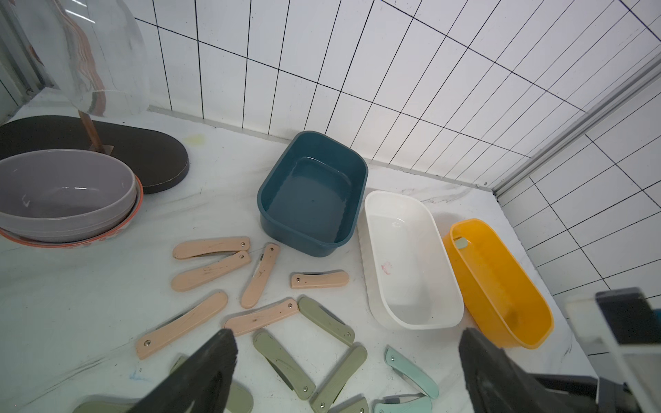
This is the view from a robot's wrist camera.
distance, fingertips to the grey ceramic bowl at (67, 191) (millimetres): 388
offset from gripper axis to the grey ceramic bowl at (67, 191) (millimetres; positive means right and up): [-333, -22]
